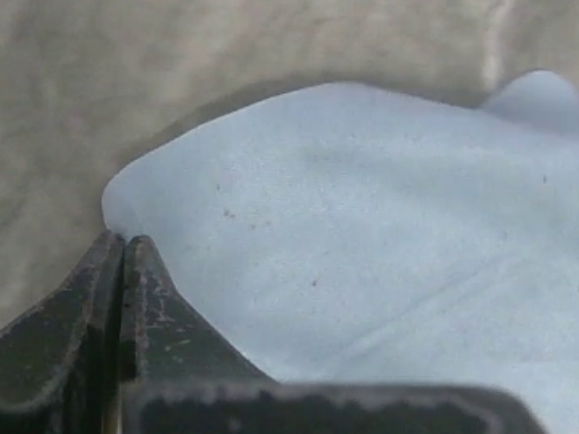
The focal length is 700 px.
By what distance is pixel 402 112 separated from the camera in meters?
0.172

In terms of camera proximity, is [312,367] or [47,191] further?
[312,367]

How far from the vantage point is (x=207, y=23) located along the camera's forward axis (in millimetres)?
155

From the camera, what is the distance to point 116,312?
0.340ft

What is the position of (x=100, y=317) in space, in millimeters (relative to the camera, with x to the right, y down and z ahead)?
(-27, 14, 96)

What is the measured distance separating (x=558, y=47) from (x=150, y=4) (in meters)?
0.104

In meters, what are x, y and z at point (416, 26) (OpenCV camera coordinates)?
(0.030, -0.046, 0.173)

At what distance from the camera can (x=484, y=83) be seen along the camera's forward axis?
0.591ft

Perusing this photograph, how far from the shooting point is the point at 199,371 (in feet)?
0.259

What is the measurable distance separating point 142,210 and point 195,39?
0.040 metres

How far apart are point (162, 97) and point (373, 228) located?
0.197 feet

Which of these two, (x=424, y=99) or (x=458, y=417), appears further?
(x=424, y=99)

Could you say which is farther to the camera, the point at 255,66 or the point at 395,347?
the point at 395,347

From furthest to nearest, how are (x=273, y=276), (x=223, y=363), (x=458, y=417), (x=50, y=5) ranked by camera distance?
(x=273, y=276), (x=50, y=5), (x=223, y=363), (x=458, y=417)

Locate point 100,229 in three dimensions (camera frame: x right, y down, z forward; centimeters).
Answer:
(-4.2, 0.3, 15.1)

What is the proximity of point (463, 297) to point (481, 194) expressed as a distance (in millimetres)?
26

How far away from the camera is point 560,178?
189mm

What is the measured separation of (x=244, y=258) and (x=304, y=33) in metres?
0.054

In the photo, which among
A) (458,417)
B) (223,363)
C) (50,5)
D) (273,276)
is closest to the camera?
(458,417)

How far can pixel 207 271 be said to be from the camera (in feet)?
0.531

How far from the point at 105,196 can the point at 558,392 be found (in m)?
0.127

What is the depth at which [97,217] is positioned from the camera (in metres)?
0.150

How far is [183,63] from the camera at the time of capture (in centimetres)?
15.4
